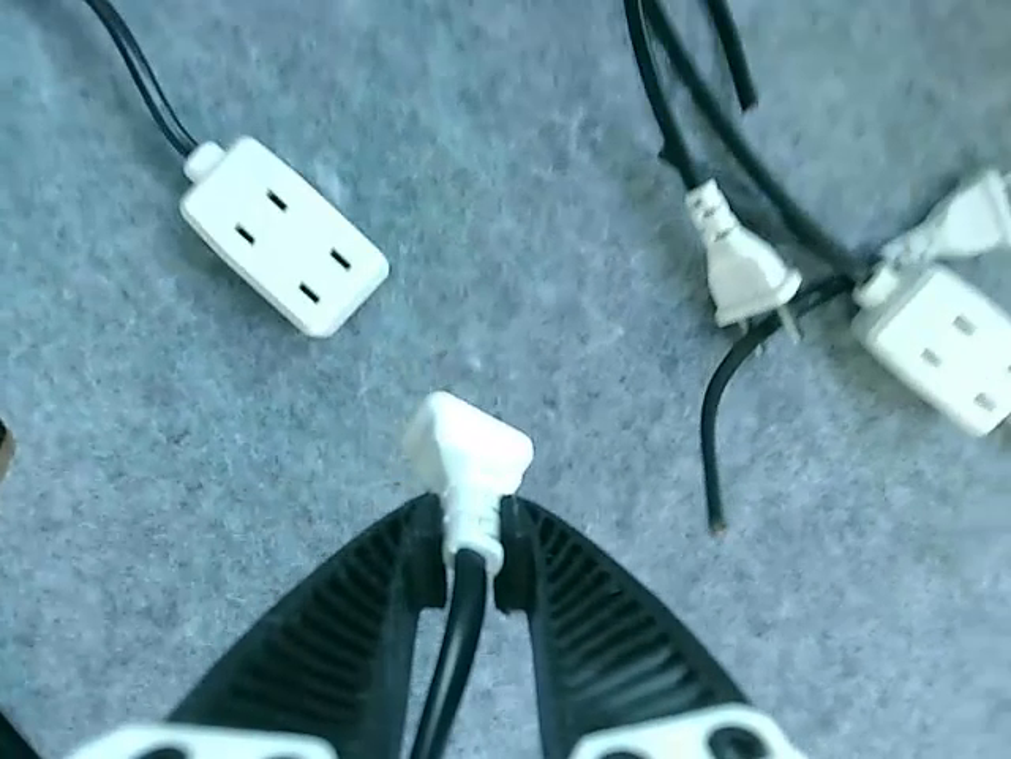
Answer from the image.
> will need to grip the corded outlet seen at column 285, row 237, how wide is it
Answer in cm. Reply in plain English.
The true width of the corded outlet seen at column 285, row 237 is 2.9 cm.
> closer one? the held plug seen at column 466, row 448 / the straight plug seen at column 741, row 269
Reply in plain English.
Looking at the held plug seen at column 466, row 448 and the straight plug seen at column 741, row 269, what sits nearer the lens is the held plug.
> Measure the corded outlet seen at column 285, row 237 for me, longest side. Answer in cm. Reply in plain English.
In the real world, the longest dimension of the corded outlet seen at column 285, row 237 is about 5.8 cm.
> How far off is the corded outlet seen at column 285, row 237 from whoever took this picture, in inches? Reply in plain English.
In camera coordinates, the corded outlet seen at column 285, row 237 has a depth of 7.2 in.
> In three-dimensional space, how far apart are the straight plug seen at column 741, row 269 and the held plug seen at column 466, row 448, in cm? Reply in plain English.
Between the straight plug seen at column 741, row 269 and the held plug seen at column 466, row 448, the distance is 11.1 cm.
